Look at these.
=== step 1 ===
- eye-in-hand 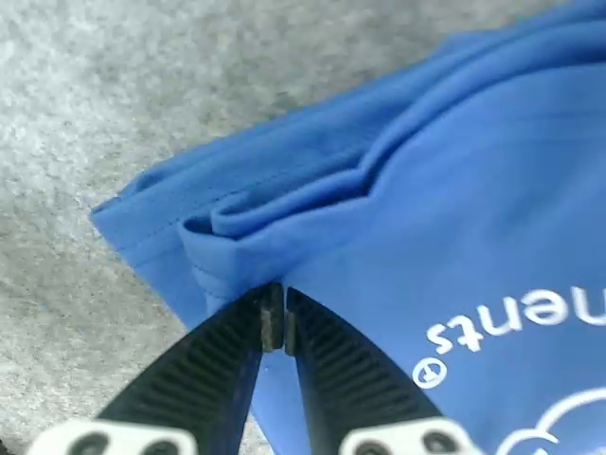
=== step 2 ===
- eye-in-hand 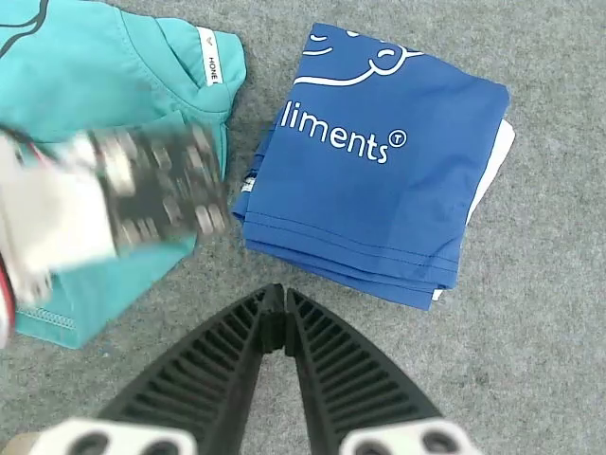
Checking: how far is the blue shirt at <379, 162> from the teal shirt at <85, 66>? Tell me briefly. About 190 mm apart.
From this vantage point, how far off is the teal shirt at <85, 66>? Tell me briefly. Maybe 254 mm.
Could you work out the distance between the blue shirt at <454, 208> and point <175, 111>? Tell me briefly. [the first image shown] ~87 mm
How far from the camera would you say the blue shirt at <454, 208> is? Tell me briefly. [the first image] Estimated at 126 mm.
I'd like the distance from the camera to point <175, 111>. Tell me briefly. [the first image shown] About 127 mm from the camera.
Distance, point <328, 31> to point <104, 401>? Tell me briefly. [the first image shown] Best guess: 186 mm.
